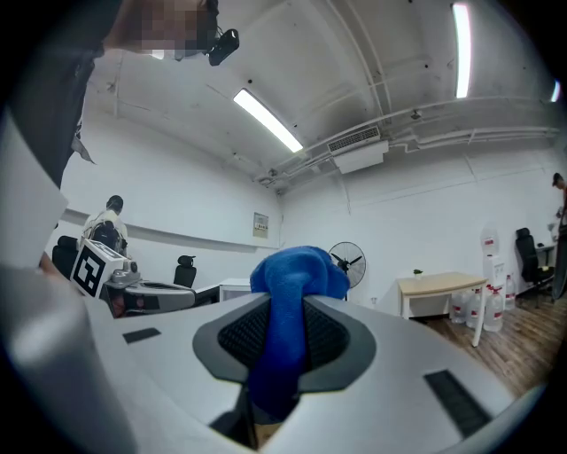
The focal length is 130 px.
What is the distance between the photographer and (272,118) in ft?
4.63

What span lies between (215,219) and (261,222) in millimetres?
1098

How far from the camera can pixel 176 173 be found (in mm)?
1736

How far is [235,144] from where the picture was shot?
7.268 feet

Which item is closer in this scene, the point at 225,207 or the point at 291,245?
the point at 225,207

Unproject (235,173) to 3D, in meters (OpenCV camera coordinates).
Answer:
(-1.110, -1.176, 2.673)

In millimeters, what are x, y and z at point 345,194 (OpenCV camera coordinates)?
(1227, -682, 2588)

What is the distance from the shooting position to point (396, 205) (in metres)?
1.95

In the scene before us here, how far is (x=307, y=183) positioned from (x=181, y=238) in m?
2.94

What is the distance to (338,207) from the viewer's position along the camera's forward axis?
264.2 cm

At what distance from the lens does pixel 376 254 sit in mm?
2044

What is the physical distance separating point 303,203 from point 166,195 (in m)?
2.78

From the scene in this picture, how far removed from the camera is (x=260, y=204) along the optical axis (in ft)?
10.35

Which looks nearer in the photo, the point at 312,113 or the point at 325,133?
the point at 312,113

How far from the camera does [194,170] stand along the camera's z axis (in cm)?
197.9

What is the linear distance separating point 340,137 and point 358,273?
90.77 inches

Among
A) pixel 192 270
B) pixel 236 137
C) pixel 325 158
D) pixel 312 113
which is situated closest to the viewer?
pixel 192 270

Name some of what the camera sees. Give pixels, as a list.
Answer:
- blue cloth (297, 266)
